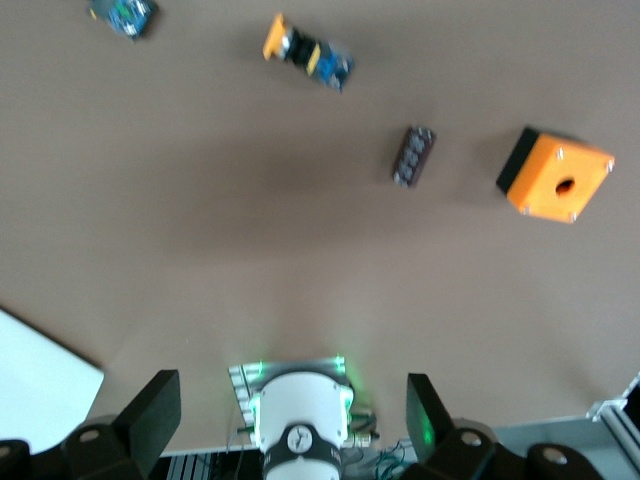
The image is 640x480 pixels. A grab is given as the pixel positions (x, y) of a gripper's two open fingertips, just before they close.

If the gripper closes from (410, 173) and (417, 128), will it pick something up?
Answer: No

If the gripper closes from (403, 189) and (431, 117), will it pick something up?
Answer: Yes

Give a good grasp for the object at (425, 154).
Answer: [[393, 149], [431, 159]]

